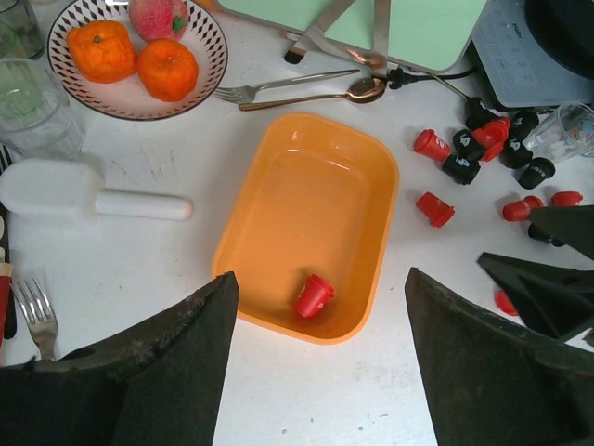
Query: From this vantage point, how far off is pixel column 234, row 351?
Options: 15 inches | 7 inches
Result: 15 inches
Query: How much farther off is pixel column 315, row 290 than pixel column 484, row 368?
Options: 7 inches | 12 inches | 4 inches | 20 inches
Result: 12 inches
Query: quick q: pixel column 124, row 275 under 7.5 inches from the cam?
Options: Yes | No
Result: No
Query: Which is closer: pixel column 218, row 150, pixel column 294, row 373?
Options: pixel column 294, row 373 | pixel column 218, row 150
Result: pixel column 294, row 373
